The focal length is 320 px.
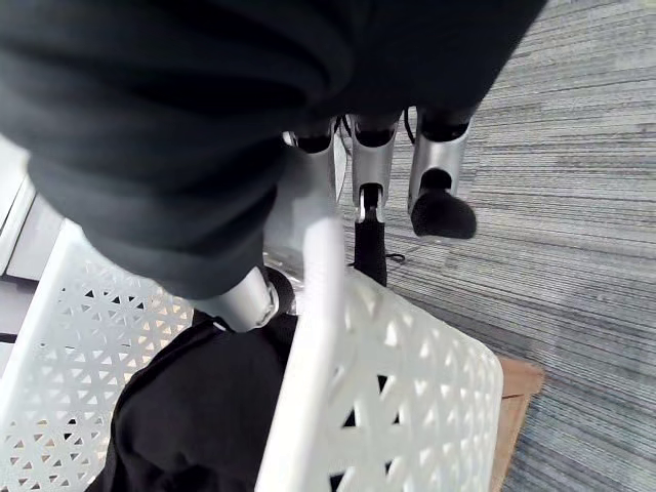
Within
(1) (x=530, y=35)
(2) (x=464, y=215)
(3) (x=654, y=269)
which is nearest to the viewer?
(2) (x=464, y=215)

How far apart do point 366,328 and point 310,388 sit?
0.027 meters

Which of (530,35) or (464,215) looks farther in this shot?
(530,35)

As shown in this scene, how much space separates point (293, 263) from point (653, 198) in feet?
2.075

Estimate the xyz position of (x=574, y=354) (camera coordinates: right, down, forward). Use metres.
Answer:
(0.386, 0.136, 0.478)

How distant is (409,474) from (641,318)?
0.534 metres

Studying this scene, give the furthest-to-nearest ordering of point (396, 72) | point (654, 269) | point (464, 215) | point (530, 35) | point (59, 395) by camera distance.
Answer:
point (530, 35)
point (654, 269)
point (59, 395)
point (464, 215)
point (396, 72)

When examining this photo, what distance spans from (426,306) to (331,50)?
66.1cm

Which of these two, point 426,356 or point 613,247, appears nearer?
point 426,356

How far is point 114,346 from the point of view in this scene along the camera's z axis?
0.253 meters

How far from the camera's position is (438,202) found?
4.30 inches

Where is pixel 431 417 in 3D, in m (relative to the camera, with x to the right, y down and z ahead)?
(0.045, 0.059, 0.123)

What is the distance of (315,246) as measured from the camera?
75mm

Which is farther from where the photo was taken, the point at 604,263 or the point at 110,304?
the point at 604,263

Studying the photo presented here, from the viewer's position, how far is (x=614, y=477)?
412mm

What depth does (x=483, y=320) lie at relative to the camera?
0.579m

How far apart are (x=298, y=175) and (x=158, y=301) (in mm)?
238

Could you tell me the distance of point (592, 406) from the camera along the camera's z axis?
447mm

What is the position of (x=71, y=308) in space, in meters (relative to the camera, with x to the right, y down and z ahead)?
(-0.173, 0.033, 0.232)

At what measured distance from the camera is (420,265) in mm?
694

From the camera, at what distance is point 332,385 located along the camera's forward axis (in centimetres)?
7.7

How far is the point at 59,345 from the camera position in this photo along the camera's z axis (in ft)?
0.759

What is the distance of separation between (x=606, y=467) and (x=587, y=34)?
2.340 feet
